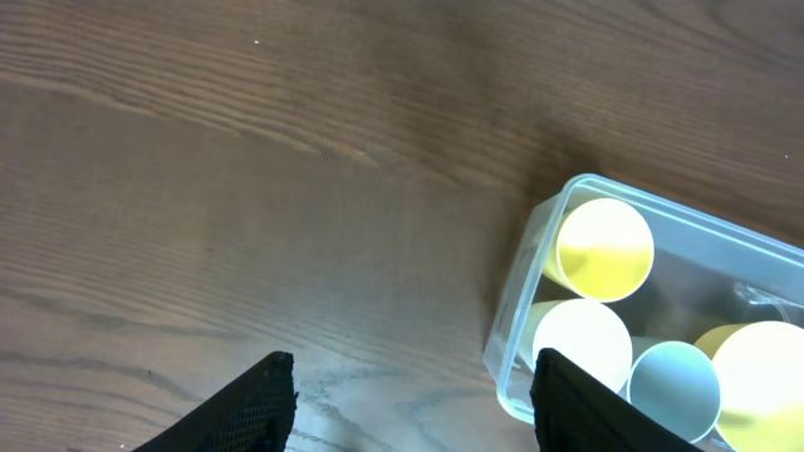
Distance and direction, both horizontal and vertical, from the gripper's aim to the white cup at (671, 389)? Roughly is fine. Right: 22cm, then down: 20cm
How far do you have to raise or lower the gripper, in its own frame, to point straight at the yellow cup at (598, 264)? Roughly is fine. Down: 10cm
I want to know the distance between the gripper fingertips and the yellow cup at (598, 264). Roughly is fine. About 28cm
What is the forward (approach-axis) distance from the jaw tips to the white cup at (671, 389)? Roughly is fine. About 17cm
